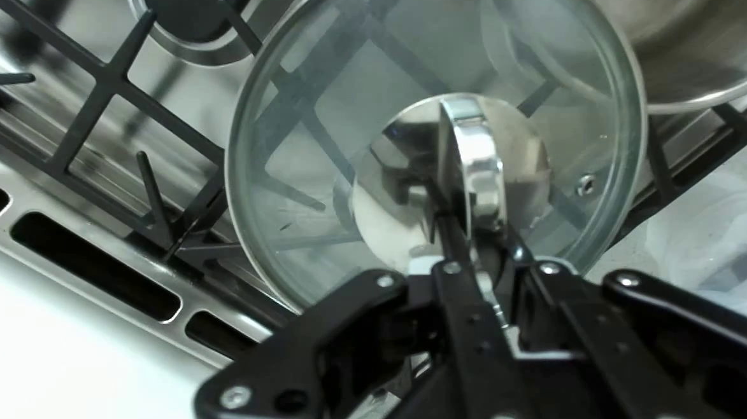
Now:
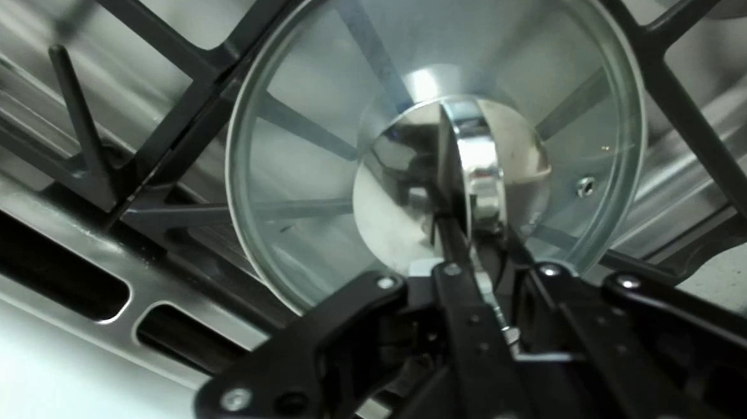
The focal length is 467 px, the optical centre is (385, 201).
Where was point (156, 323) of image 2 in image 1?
[196, 327]
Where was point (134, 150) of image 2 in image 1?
[183, 209]
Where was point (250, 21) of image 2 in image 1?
hidden
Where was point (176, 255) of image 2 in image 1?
[210, 277]
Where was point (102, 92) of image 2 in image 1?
[159, 170]
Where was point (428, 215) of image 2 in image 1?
moved
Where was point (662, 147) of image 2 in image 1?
hidden
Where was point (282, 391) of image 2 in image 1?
on the gripper
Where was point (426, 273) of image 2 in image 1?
moved
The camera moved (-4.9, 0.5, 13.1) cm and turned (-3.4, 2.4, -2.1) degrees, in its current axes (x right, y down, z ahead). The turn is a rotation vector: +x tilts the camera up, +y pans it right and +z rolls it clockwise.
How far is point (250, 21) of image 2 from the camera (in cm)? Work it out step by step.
Same point in image 1: hidden, so can't triangulate
Depth ≈ 22.7 cm
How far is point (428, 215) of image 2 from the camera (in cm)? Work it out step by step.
Same point in image 1: it moved, so can't triangulate
Depth ≈ 18.4 cm
